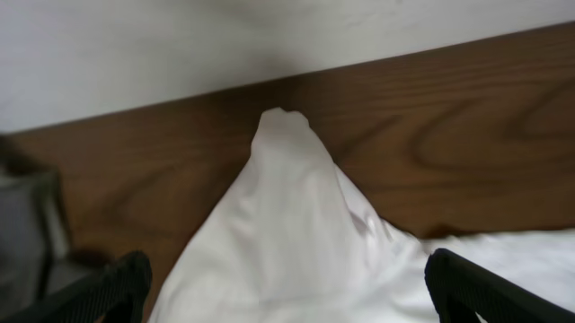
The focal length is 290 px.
From the wrist camera view, how far is the white garment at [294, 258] from the fingertips in meters? No need to be exact. Answer: 0.17 m
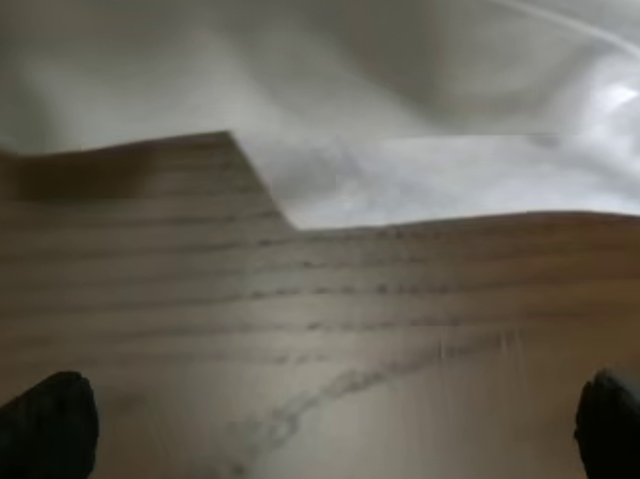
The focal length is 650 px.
From the wrist camera view, how far is the white garment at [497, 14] from the fingertips in meters? No need to be exact. Answer: 0.10 m
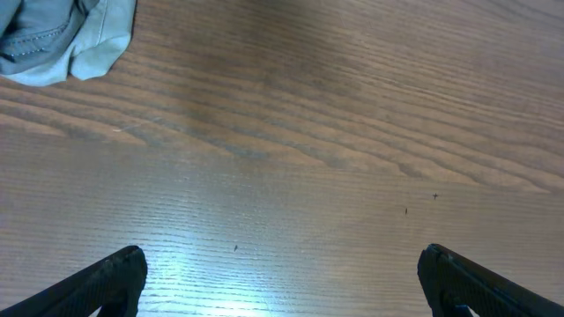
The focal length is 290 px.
From the wrist camera view, how far is the white garment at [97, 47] from the fingertips in meters? No need to be exact. Answer: 0.23 m
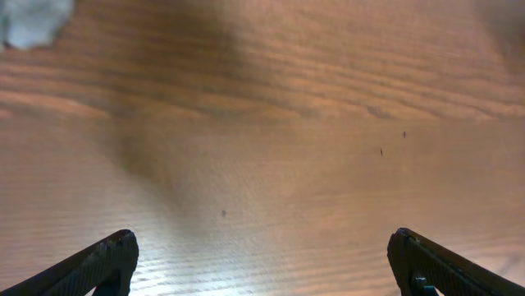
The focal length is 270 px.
From the wrist camera view, how far is the white garment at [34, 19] from the fingertips in meters? No need to be exact. Answer: 0.22 m
